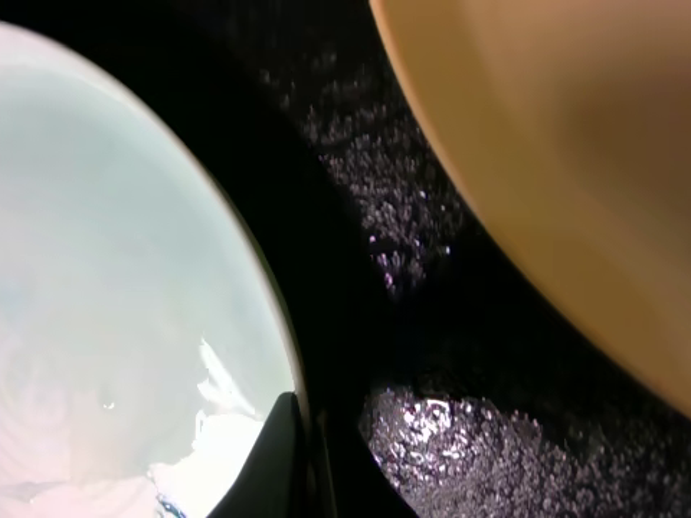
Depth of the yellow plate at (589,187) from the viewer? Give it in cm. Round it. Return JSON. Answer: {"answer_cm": 7}
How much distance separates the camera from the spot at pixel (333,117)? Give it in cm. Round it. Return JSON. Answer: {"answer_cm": 9}
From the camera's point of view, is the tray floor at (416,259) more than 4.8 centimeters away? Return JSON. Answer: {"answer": true}
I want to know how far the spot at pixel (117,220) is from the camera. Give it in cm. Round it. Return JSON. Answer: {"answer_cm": 10}
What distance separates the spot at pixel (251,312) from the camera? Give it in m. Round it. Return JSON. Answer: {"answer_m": 0.10}
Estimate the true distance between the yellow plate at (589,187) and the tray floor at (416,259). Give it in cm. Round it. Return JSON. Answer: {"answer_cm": 3}
